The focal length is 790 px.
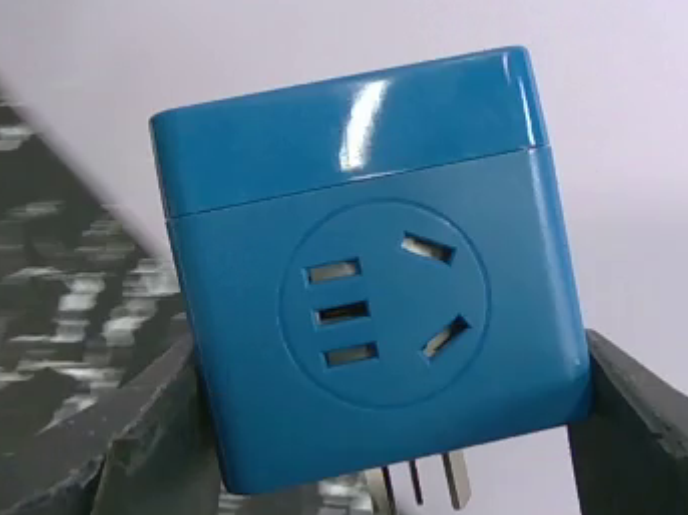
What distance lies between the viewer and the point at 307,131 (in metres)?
0.113

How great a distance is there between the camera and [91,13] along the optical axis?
0.492 meters

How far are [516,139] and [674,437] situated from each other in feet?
0.154

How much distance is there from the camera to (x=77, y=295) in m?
0.507

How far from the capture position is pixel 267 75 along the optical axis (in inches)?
19.43

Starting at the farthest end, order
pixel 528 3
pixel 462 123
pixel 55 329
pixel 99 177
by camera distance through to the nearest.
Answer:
1. pixel 99 177
2. pixel 55 329
3. pixel 528 3
4. pixel 462 123

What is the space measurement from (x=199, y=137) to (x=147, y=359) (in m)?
0.439

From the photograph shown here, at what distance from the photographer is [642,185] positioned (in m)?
0.487

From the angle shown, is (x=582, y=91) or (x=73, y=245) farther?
(x=73, y=245)

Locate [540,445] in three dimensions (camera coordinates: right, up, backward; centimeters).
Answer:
(16.0, -15.2, -62.7)

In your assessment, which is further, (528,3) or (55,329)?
(55,329)

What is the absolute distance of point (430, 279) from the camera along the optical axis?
11.2 centimetres

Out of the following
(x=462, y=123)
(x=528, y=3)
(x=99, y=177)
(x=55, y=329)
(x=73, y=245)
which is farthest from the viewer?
(x=99, y=177)

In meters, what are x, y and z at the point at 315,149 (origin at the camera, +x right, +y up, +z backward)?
(-0.004, 0.015, -0.112)

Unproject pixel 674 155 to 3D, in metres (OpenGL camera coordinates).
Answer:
(0.206, 0.064, -0.471)

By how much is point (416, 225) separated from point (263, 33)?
1.293 ft

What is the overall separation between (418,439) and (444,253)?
2.7 cm

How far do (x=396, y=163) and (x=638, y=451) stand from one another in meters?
0.050

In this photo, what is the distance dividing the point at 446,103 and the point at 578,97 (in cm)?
38.1

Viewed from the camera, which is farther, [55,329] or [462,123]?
[55,329]

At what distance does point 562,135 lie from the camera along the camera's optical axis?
1.573ft

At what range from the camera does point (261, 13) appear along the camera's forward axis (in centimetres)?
47.2

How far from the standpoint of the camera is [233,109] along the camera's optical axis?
0.371ft
